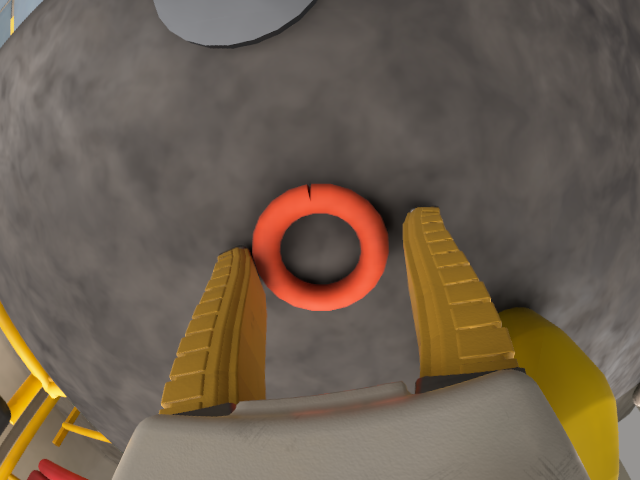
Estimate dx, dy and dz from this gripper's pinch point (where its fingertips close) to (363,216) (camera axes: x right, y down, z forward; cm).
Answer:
(1.6, -1.8, -2.0)

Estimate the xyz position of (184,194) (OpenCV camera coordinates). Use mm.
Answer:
(-80, -27, 161)

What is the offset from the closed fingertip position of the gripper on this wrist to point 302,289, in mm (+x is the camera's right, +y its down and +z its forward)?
(-16, 23, 1)

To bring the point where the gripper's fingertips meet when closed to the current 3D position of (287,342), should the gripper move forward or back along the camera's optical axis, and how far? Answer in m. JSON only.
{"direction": "forward", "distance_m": 0.033}

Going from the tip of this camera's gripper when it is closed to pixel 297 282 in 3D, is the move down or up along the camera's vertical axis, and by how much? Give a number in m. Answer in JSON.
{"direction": "down", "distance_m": 0.019}

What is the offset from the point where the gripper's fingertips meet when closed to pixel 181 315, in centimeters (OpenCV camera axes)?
(-10.8, 5.0, 2.7)

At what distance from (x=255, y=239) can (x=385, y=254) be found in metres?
0.071

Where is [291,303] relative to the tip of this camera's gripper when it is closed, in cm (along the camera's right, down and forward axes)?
(-2.3, 3.2, 0.4)

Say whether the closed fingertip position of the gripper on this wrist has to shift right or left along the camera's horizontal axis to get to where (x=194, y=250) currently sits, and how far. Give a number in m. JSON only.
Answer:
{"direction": "left", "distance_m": 0.085}

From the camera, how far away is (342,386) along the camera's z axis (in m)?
0.220

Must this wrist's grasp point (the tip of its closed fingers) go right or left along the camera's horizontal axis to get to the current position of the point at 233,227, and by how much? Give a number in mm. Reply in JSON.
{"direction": "left", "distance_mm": 57}

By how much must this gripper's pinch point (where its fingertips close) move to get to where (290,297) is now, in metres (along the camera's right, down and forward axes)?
(-0.023, 0.027, 0.000)

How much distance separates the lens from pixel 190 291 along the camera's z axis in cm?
18.7

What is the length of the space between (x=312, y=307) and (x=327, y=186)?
71mm

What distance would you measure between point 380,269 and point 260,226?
0.229 ft

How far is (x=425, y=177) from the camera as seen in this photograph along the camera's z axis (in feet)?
0.507

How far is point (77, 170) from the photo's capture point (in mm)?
153

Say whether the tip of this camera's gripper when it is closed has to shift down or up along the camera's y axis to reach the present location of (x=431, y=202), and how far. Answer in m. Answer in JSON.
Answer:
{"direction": "up", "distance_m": 0.028}

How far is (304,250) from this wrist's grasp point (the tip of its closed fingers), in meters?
0.016

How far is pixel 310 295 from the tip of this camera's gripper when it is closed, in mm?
29
